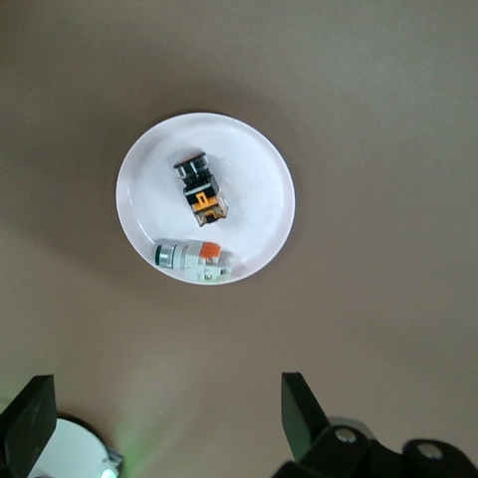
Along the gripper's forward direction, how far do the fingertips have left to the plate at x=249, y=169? Roughly 23.4 centimetres.
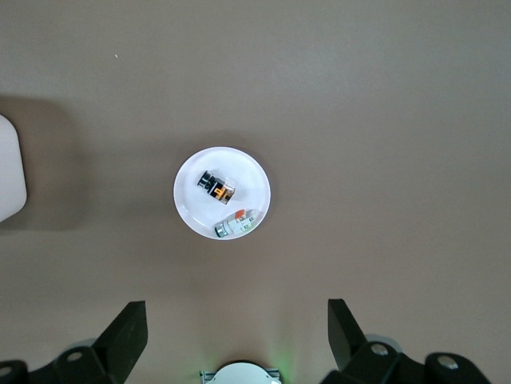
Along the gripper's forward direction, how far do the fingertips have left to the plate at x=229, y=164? Roughly 43.4 centimetres.
